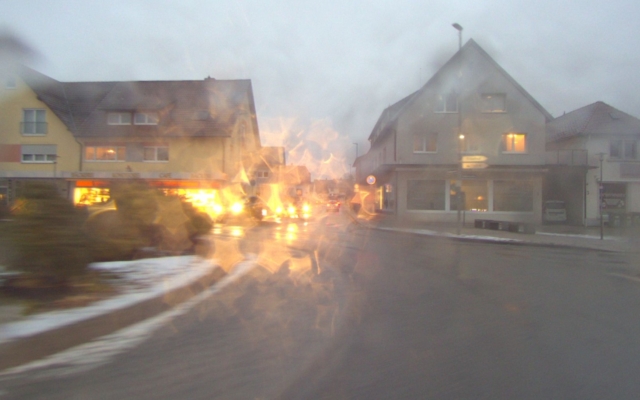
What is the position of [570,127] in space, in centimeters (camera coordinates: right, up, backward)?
(1865, 519, -3189)

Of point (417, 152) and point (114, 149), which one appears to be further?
point (114, 149)

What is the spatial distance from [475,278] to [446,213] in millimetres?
23310

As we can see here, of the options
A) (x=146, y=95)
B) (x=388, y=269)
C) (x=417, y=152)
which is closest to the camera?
(x=388, y=269)

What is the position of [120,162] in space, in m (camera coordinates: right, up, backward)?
(-15.76, 2.86, -32.26)

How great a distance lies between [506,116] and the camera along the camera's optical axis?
3002 centimetres

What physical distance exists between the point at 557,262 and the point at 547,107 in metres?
22.7

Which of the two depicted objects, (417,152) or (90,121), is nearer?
(417,152)

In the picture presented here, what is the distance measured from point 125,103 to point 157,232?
29.2 metres

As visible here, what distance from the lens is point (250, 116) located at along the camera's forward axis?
41.1 metres

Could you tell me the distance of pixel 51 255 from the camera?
4.45 meters

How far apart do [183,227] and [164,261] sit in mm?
1407

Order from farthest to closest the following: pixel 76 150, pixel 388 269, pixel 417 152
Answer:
pixel 76 150, pixel 417 152, pixel 388 269

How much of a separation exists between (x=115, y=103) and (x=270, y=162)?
30.3 metres

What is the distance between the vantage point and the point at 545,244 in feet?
47.5

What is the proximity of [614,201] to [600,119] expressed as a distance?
576 cm

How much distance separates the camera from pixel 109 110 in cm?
3287

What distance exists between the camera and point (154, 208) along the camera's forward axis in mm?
8153

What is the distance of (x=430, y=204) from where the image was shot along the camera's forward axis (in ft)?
100

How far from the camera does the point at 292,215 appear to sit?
98.1ft

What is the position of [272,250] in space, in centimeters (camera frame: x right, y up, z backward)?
(-116, -118, -1000)

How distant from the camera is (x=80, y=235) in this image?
4.74 metres

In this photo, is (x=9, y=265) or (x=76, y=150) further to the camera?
(x=76, y=150)
